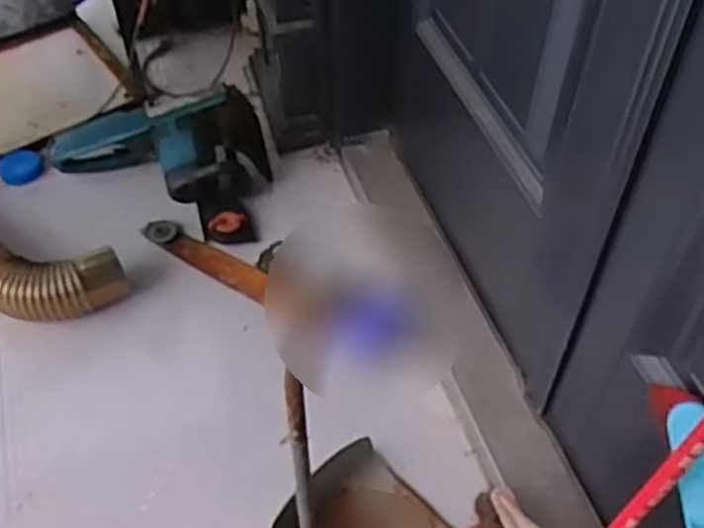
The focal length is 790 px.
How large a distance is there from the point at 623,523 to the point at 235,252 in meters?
0.971

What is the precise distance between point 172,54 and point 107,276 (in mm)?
770

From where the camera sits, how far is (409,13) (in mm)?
1456

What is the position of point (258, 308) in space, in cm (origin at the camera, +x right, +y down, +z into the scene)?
(-18.1, 8.5, 154.2)

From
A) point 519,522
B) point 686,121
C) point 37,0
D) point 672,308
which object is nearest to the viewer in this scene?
point 686,121

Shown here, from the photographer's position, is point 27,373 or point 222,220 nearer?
point 27,373

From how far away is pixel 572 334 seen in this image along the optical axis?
45.68 inches

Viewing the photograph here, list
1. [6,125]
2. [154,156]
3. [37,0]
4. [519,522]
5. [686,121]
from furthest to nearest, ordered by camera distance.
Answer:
[6,125]
[154,156]
[37,0]
[519,522]
[686,121]

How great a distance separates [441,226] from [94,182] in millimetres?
735

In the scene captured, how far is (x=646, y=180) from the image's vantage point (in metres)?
0.893

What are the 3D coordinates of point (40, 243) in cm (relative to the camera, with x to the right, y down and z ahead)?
(-63.8, -4.2, 164.5)

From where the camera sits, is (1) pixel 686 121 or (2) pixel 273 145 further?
(2) pixel 273 145

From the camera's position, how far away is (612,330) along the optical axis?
41.46 inches

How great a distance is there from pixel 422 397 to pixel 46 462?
0.633 metres

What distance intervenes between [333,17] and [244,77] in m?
0.470

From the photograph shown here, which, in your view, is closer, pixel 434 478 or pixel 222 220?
pixel 434 478

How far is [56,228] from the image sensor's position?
5.435 ft

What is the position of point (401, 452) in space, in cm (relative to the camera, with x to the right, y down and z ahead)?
(8.7, 32.9, 138.0)

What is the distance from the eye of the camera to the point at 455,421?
1366 mm

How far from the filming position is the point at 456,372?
1.396m

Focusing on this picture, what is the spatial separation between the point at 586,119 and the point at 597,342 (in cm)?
32.3

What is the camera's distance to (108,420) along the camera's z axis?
1.351 m

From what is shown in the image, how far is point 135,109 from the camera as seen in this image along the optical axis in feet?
5.540
